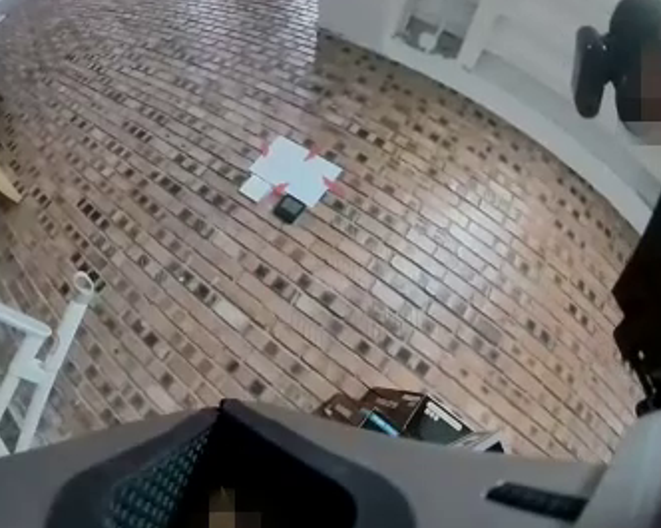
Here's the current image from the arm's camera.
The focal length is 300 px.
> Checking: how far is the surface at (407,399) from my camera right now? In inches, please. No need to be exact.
about 26 in
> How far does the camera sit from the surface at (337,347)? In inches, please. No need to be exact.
about 38 in
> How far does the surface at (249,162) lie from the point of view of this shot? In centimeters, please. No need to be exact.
about 113 cm
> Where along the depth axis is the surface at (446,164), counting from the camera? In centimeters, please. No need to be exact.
about 125 cm
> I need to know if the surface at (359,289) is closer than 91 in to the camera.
yep
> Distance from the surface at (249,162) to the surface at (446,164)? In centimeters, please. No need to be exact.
about 81 cm
